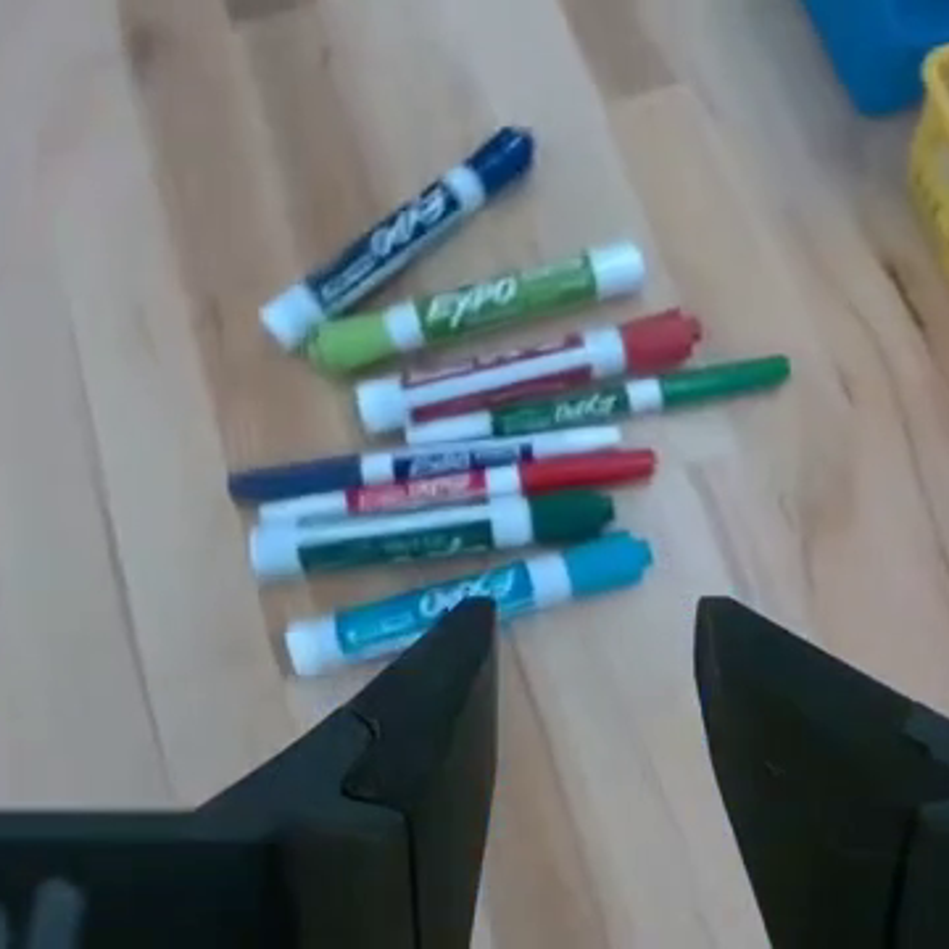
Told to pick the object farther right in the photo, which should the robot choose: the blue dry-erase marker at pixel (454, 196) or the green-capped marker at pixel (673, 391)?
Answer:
the green-capped marker
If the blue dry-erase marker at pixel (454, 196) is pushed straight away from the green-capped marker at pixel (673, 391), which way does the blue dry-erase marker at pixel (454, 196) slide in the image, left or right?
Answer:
left
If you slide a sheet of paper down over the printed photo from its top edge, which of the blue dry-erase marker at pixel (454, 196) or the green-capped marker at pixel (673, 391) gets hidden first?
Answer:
the blue dry-erase marker
